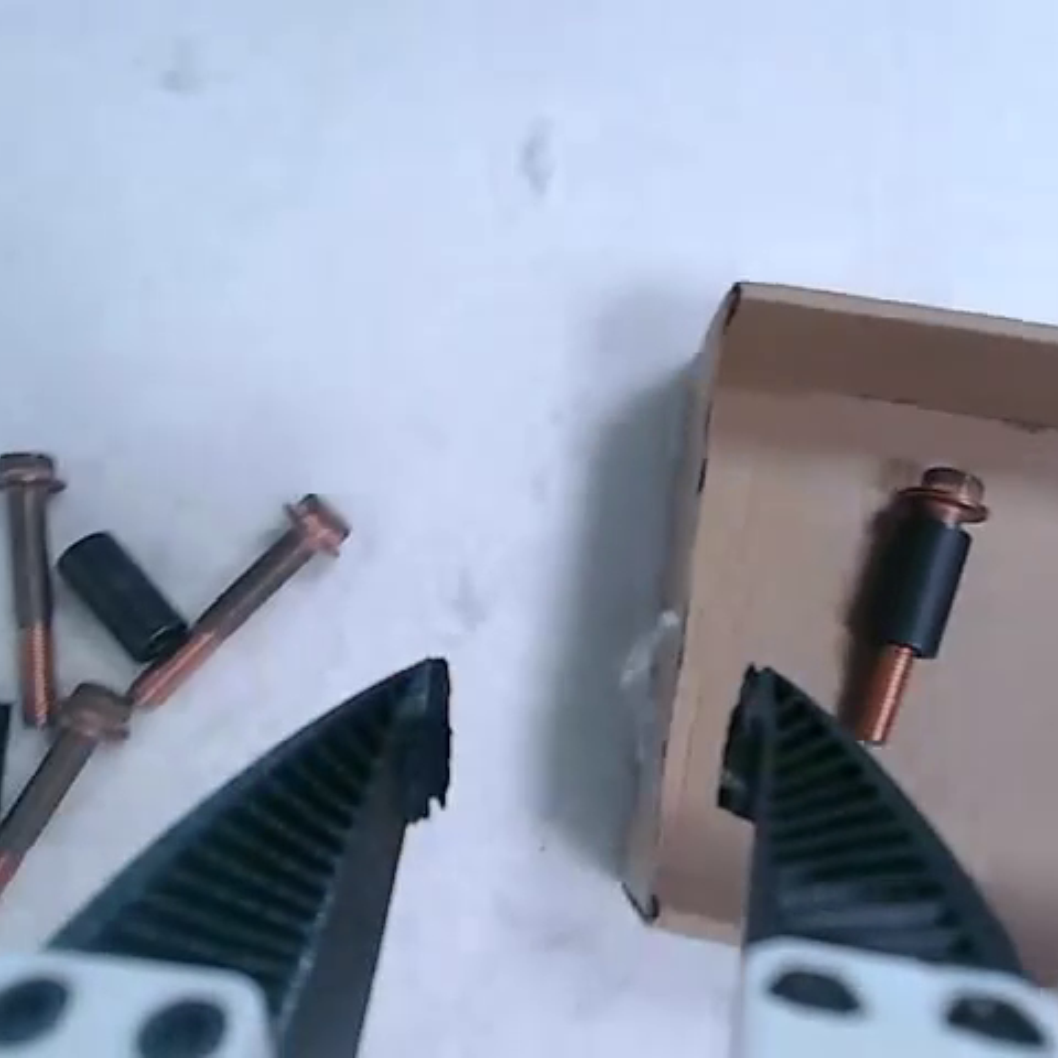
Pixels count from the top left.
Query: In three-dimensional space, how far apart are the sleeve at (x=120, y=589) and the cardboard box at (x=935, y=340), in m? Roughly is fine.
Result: Approximately 0.21 m.
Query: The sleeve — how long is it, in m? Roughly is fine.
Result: Approximately 0.04 m.
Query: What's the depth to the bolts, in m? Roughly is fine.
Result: Approximately 0.26 m.
